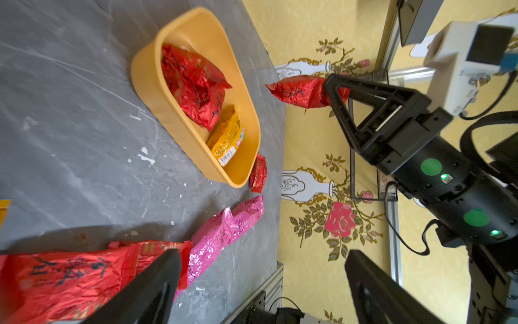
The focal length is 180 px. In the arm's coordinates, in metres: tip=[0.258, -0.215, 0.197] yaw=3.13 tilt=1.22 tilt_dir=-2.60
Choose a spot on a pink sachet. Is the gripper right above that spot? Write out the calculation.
Pink sachet: pixel (225, 227)
Spot straight below the gripper: (74, 219)
Error right in the picture ≈ 0.188 m
Error up in the picture ≈ -0.055 m
Picture right, in the arm's axes = (cos(yaw), sin(yaw)) = (cos(3.13), sin(3.13)) = (-1.000, 0.012)
Picture up, in the arm's axes = (-sin(yaw), cos(yaw)) = (-0.012, -1.000)
Move = error right × picture right + error up × picture up = 0.188 × (-1.000, 0.012) + (-0.055) × (-0.012, -1.000) = (-0.187, 0.057) m
Target = tip + move = (0.258, -0.215) + (-0.187, 0.057) = (0.071, -0.158) m
Length of the move = √((-0.187)² + 0.057²) = 0.195 m
Lined up (within 0.02 m)? 0.195 ≥ 0.02, so no
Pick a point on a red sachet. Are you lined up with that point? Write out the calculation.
Red sachet: pixel (299, 90)
Spot straight below the gripper: (74, 219)
Error right in the picture ≈ 0.112 m
Error up in the picture ≈ 0.125 m
Picture right, in the arm's axes = (cos(yaw), sin(yaw)) = (cos(3.13), sin(3.13)) = (-1.000, 0.012)
Picture up, in the arm's axes = (-sin(yaw), cos(yaw)) = (-0.012, -1.000)
Move = error right × picture right + error up × picture up = 0.112 × (-1.000, 0.012) + 0.125 × (-0.012, -1.000) = (-0.114, -0.124) m
Target = tip + move = (0.258, -0.215) + (-0.114, -0.124) = (0.144, -0.339) m
Length of the move = √((-0.114)² + (-0.124)²) = 0.168 m
Lined up (within 0.02 m)? 0.168 ≥ 0.02, so no
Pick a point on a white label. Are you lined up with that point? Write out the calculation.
White label: pixel (224, 158)
Spot straight below the gripper: (74, 219)
Error right in the picture ≈ 0.201 m
Error up in the picture ≈ 0.062 m
Picture right, in the arm's axes = (cos(yaw), sin(yaw)) = (cos(3.13), sin(3.13)) = (-1.000, 0.012)
Picture up, in the arm's axes = (-sin(yaw), cos(yaw)) = (-0.012, -1.000)
Move = error right × picture right + error up × picture up = 0.201 × (-1.000, 0.012) + 0.062 × (-0.012, -1.000) = (-0.202, -0.060) m
Target = tip + move = (0.258, -0.215) + (-0.202, -0.060) = (0.056, -0.275) m
Length of the move = √((-0.202)² + (-0.060)²) = 0.211 m
Lined up (within 0.02 m)? 0.211 ≥ 0.02, so no
